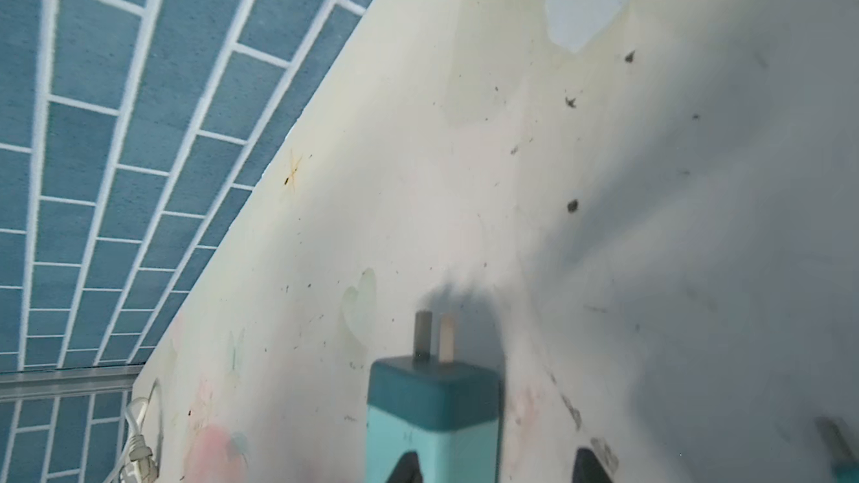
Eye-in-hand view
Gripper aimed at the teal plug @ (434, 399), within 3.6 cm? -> Yes
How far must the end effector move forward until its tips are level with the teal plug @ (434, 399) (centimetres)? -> 2.7 cm
